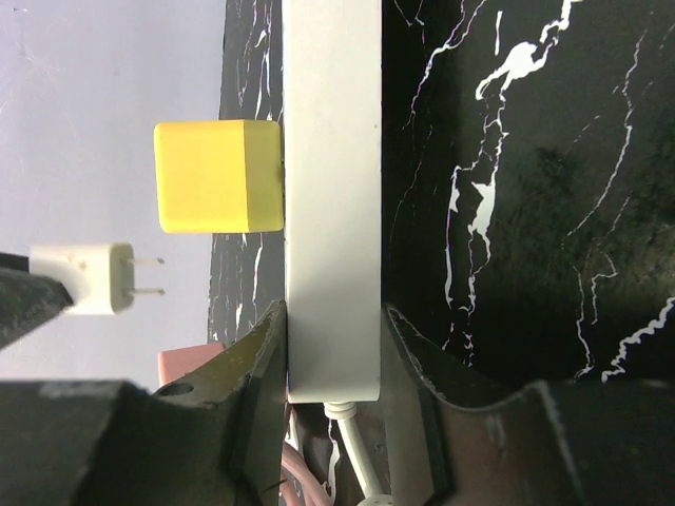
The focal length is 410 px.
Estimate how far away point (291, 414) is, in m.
0.26
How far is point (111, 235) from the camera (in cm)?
44.4
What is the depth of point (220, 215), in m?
0.15
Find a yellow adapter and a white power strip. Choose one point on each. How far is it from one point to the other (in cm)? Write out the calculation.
Yellow adapter: at (216, 176), depth ≈ 14.8 cm
White power strip: at (332, 158), depth ≈ 12.8 cm
Difference in the image plane ≈ 4.2 cm
Depth difference = 14.8 - 12.8 = 2.0 cm
Total distance = sqrt(difference in the image plane^2 + depth difference^2) = sqrt(4.2^2 + 2.0^2) = 4.7 cm
